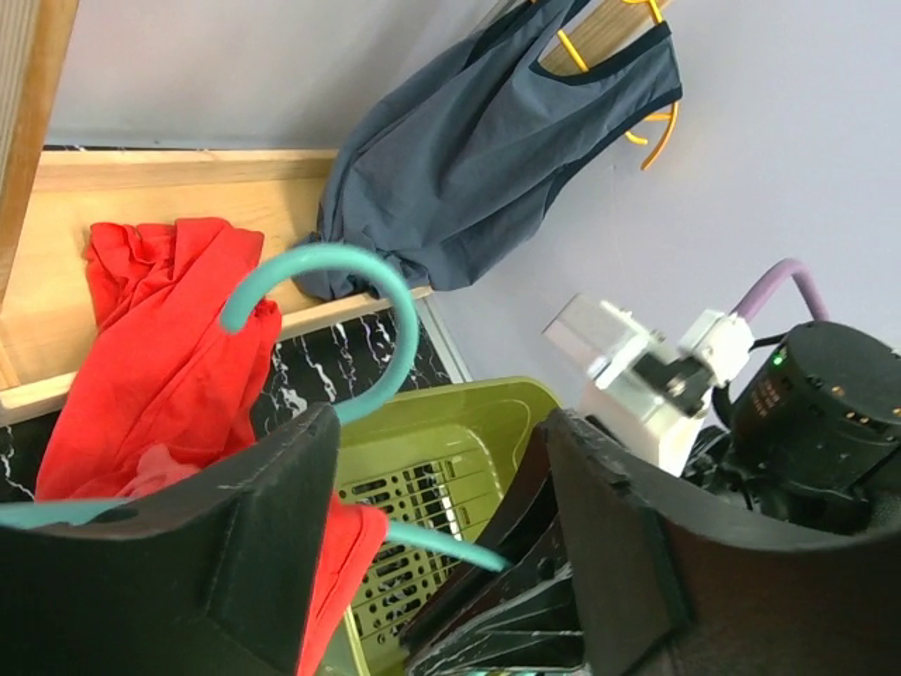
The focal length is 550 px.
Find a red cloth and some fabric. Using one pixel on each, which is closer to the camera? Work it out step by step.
Red cloth: at (166, 386), depth: about 50.4 cm
Fabric: at (452, 172), depth: about 68.0 cm
Compare the depths: 50.4 < 68.0
Closer: red cloth
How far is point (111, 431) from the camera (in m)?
0.475
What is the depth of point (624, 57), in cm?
55.1
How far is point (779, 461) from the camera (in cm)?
23.2
